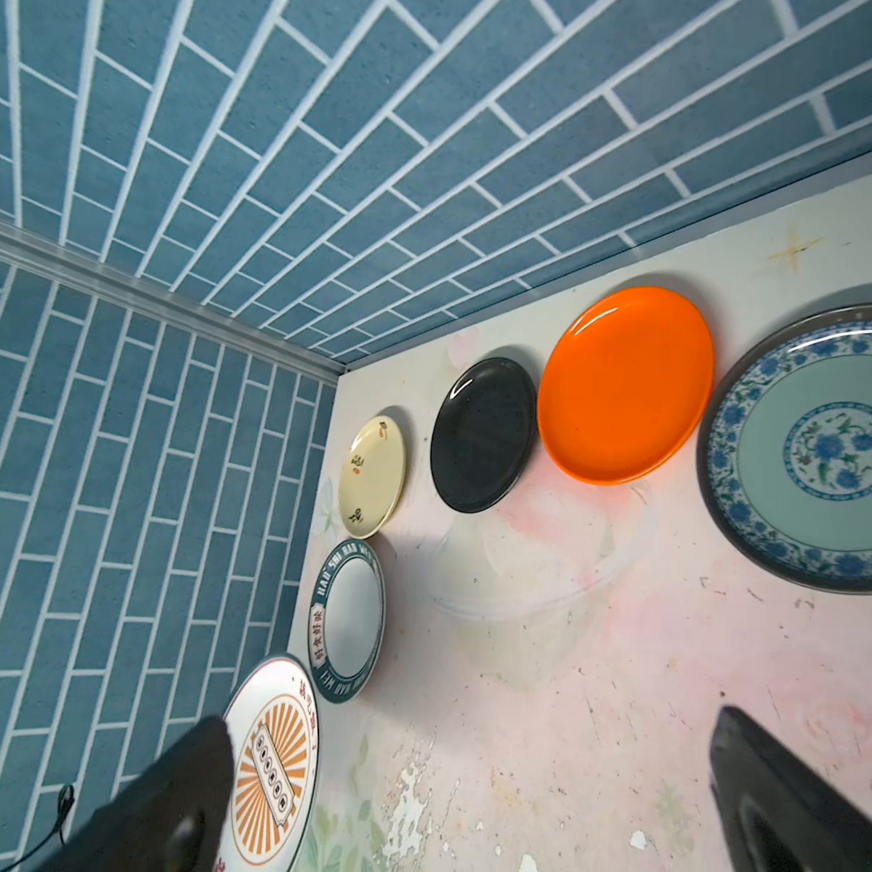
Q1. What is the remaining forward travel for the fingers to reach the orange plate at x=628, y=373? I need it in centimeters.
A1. ~31.6 cm

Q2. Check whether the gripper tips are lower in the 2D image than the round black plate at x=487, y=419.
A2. yes

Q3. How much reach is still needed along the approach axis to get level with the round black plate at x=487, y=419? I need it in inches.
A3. ~15.7 in

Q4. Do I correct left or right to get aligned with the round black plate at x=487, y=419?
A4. right

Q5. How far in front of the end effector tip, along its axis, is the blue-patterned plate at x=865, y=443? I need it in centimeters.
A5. ~18.2 cm

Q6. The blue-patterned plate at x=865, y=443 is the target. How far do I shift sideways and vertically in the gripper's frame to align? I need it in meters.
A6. 0.227 m to the right and 0.029 m down

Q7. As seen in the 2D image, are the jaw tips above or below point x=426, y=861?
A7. above

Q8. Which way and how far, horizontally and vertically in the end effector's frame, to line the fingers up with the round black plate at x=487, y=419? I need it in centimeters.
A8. 3.1 cm to the right and 10.6 cm down

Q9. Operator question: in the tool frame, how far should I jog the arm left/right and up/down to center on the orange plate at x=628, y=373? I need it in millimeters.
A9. 137 mm to the right and 34 mm down

